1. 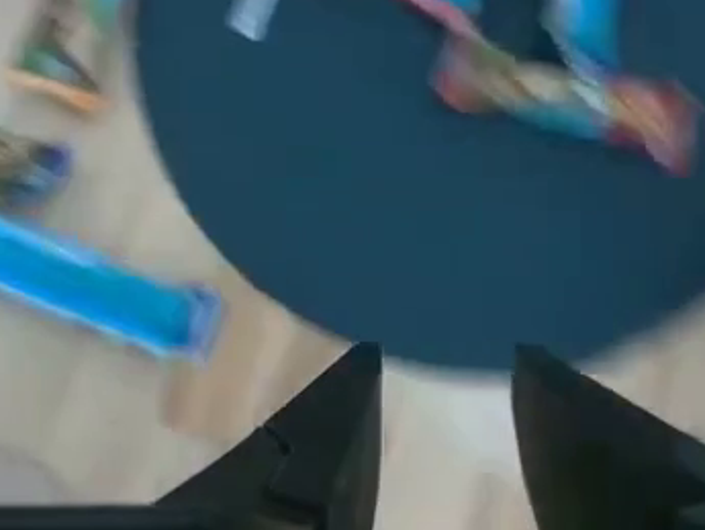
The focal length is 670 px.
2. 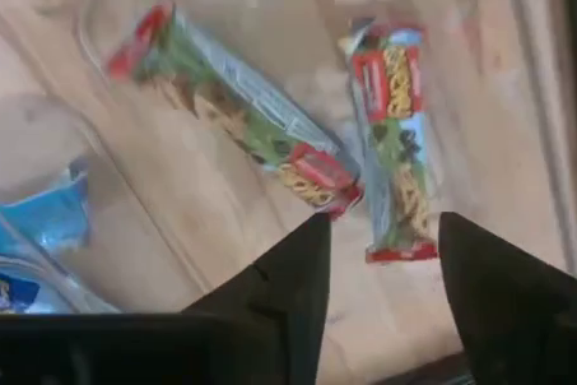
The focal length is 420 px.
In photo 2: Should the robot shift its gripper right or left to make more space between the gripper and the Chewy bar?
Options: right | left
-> right
